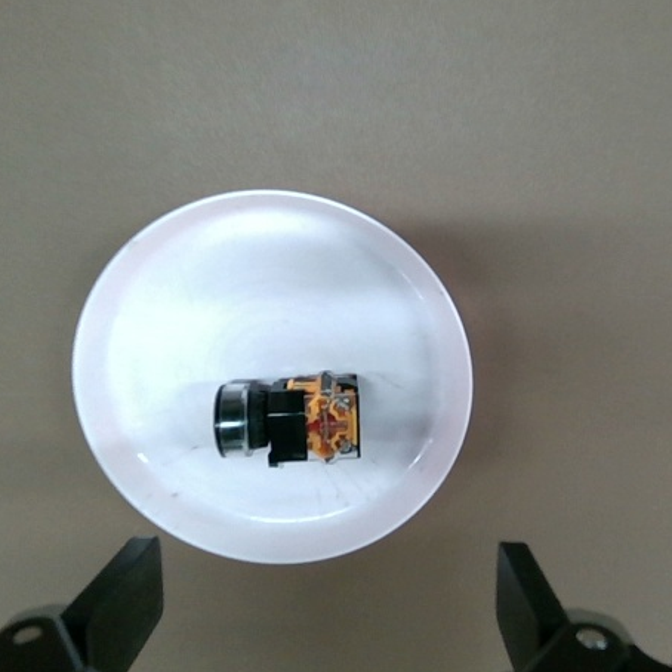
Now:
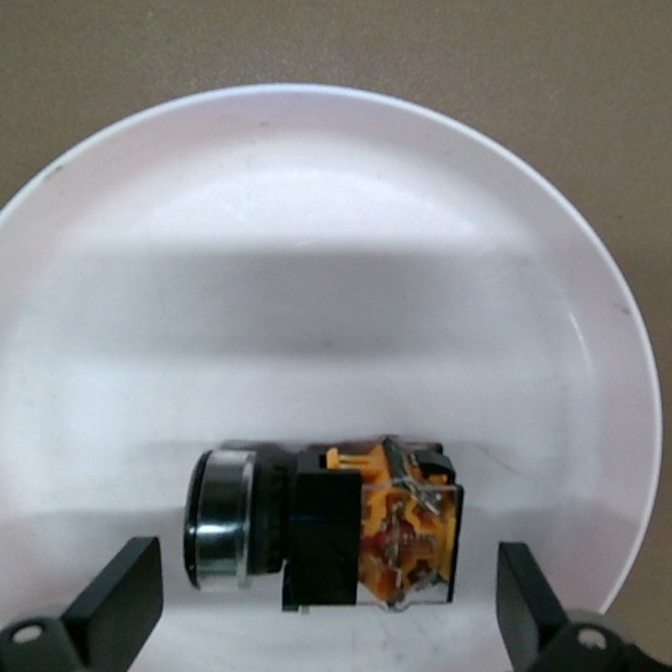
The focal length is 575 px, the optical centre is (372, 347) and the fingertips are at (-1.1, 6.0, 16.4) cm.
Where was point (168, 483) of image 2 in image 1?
[202, 404]
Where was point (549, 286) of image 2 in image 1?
[405, 280]
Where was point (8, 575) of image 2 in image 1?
[121, 462]
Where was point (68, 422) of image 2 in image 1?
[144, 375]
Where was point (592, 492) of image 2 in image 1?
[445, 397]
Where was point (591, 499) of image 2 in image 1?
[445, 401]
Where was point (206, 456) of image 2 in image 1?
[222, 387]
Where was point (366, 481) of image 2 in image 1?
[307, 394]
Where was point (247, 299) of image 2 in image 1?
[238, 299]
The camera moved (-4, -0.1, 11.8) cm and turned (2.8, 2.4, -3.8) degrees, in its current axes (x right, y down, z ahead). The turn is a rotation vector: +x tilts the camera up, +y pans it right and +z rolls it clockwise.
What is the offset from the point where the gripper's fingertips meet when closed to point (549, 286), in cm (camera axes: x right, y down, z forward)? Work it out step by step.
In image 1: (405, 280)
Lens distortion: small
Corrected for the turn = (405, 280) rotated by (-2.8, -2.4, 3.8) degrees = (384, 310)
Parallax in x = 384 - 549 = -165 px
Pixels from centre = 384 - 372 = 12 px
Depth = (focal length * move right - pixels from centre * move ahead) / parallax = (575 * (-4) - 12 * 11.8) / (-165) = (-2300 - 141.6) / (-165) = -2441.6 / (-165) = 14.8 cm
Right of the camera = (x - centre x) * depth / focal length = (549 - 372) * 14.8 / 575 = 4.6 cm
Down from the camera = (y - centre y) * depth / focal length = (286 - 347) * 14.8 / 575 = -1.6 cm
Offset = (right, down, depth) - fingertips = (4.6, -1.6, 14.8) - (-1.1, 6.0, 16.4) = (5.7, -7.6, -1.6) cm
Between the fingers? no
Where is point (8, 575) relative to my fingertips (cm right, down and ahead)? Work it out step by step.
In image 1: (121, 462)
Lens distortion: small
Corrected for the turn = (121, 462) rotated by (-2.8, -2.4, 3.8) degrees = (81, 476)
Parallax in y = 476 - 575 = -99 px
Pixels from centre = 476 - 347 = 129 px
Depth = (focal length * move down - pixels from centre * move ahead) / parallax = (575 * (-0.1) - 129 * 11.8) / (-99) = (-57.5 - 1522.2) / (-99) = -1579.7 / (-99) = 16.0 cm
Right of the camera ≈ -10.3 cm
Down from the camera ≈ 6.4 cm
Offset = (right, down, depth) - fingertips = (-10.3, 6.4, 16.0) - (-1.1, 6.0, 16.4) = (-9.2, 0.4, -0.4) cm
Between the fingers? no
